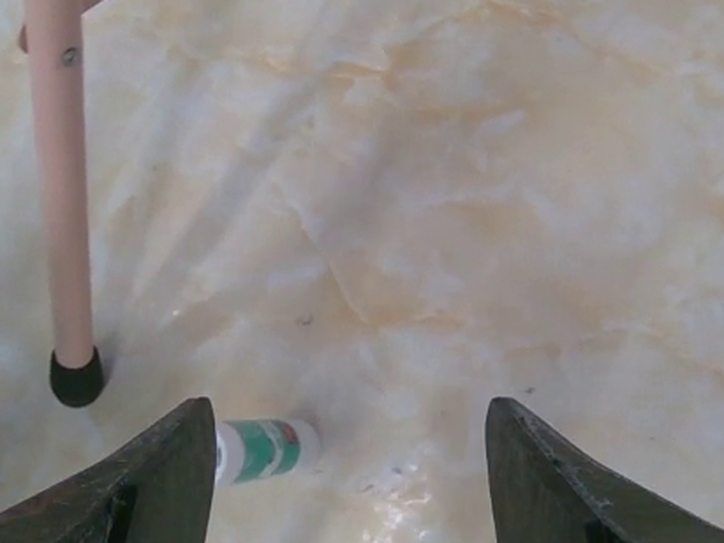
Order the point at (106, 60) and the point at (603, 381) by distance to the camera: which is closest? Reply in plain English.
The point at (603, 381).
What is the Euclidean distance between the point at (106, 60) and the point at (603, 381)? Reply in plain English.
9.6 inches
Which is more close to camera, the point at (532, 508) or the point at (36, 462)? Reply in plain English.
I'd say the point at (532, 508).
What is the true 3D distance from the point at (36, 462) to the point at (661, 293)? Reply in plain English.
It's about 9.9 inches.
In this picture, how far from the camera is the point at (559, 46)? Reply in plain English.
It's roughly 11.2 inches from the lens.
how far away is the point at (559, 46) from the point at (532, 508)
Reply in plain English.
About 8.6 inches apart.
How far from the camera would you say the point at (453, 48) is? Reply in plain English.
11.6 inches.
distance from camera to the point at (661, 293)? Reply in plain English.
It's roughly 10.2 inches from the lens.
